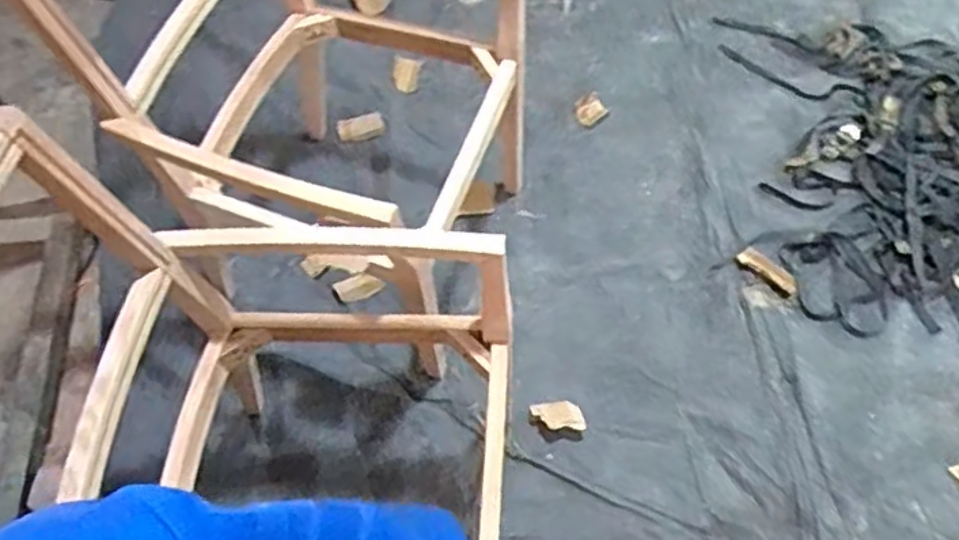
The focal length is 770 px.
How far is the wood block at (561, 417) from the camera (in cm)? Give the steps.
Endpoints: (530, 415), (584, 418)
Actual size ≈ 10.9 cm
Size in the image = sqrt((584 - 530)^2 + (418 - 415)^2) = 54 px
Depth = focal length * actual size / size in the image = 770 * 10.9 / 54 = 155.4 cm
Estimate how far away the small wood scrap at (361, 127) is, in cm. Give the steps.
Endpoints: (337, 134), (384, 122)
Actual size ≈ 12.3 cm
Size in the image = sqrt((384 - 337)^2 + (134 - 122)^2) = 49 px
Depth = focal length * actual size / size in the image = 770 * 12.3 / 49 = 193.3 cm
